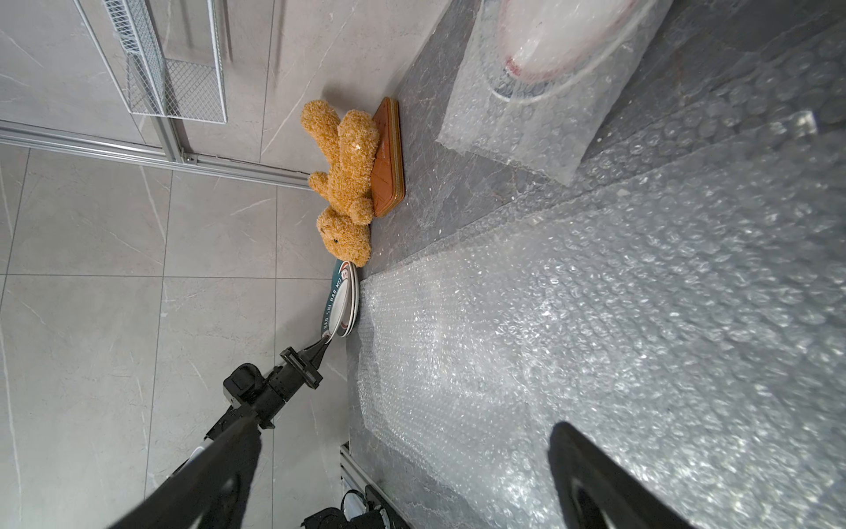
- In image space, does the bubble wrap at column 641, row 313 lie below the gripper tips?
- No.
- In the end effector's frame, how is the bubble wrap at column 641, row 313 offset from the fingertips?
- Right by 6.3 in, down by 1.3 in, forward by 4.3 in.
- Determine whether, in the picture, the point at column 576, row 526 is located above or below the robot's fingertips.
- Below.
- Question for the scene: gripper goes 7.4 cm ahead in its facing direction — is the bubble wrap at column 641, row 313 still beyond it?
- Yes.
